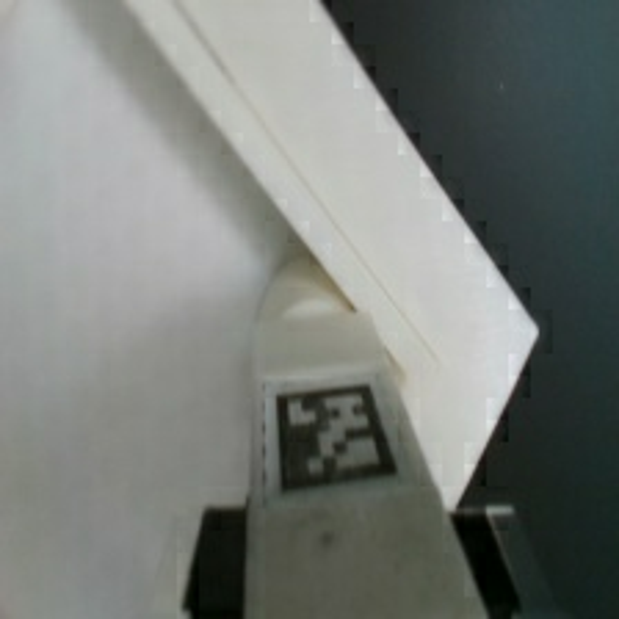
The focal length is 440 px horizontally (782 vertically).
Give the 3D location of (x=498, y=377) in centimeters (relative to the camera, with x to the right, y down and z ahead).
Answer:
(5.0, 1.1, 12.0)

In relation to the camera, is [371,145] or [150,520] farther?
[150,520]

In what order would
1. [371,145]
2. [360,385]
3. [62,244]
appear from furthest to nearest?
1. [62,244]
2. [371,145]
3. [360,385]

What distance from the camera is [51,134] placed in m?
0.124

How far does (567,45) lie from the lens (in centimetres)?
13.7

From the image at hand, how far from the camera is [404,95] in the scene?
0.134m

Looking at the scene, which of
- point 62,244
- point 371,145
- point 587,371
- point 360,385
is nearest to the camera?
point 360,385

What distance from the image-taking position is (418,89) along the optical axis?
134 mm

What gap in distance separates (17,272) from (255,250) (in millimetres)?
70

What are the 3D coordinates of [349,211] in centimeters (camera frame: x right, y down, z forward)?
(0.9, -1.3, 10.9)

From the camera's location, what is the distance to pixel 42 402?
136 millimetres

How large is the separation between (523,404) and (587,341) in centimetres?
2.5

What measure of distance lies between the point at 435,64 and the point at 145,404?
108mm

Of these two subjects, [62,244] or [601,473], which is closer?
[62,244]

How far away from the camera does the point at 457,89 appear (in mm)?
135

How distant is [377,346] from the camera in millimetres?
91

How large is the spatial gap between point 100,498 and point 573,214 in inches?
6.47

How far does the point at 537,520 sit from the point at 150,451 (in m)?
0.139

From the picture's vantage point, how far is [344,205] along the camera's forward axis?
10.8 centimetres

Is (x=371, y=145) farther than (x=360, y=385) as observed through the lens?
Yes

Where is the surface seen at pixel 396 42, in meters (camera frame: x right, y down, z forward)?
(0.025, -0.044, 0.132)

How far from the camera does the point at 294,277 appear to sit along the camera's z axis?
125mm

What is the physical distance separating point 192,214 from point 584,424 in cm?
14.2
